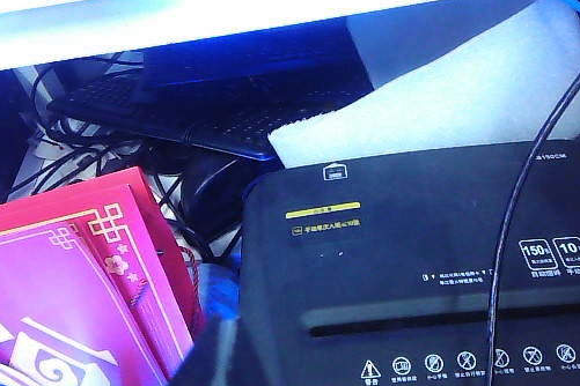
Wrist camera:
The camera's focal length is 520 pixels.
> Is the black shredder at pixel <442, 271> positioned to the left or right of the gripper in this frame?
Hmm, right.
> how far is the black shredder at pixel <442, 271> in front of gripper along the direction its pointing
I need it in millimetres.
Around 218mm forward.
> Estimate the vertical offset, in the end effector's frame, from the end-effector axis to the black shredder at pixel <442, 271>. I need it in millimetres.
It's 224mm down in the gripper's frame.
